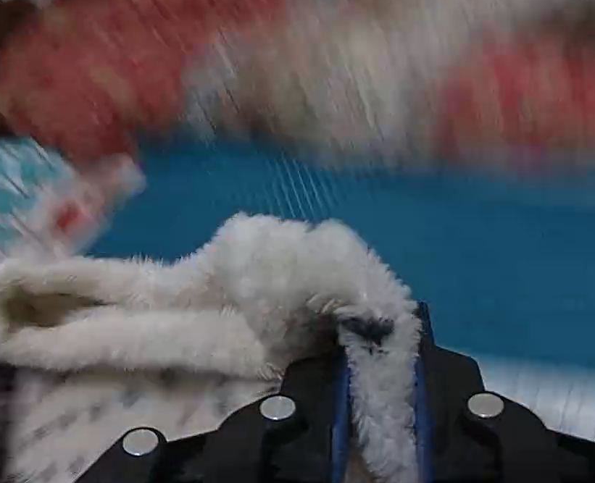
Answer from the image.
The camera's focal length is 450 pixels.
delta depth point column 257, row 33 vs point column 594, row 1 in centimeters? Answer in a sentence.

Along the optical axis, point column 257, row 33 is offset behind point column 594, row 1 by 39.4 cm.

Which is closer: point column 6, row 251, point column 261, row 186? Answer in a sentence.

Between point column 261, row 186 and point column 6, row 251, the nearer to the camera turns out to be point column 261, row 186.

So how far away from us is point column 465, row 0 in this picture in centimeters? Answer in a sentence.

In this image, the depth of point column 465, row 0 is roughly 62.9 cm.

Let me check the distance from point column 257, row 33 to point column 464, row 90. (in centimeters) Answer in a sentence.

The distance separating point column 257, row 33 and point column 464, row 90 is roughly 44.7 cm.

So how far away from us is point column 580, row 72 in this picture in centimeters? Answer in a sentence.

Point column 580, row 72 sits 41.3 cm from the camera.

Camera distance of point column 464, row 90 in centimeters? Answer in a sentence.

By my estimate, point column 464, row 90 is 47.3 cm from the camera.

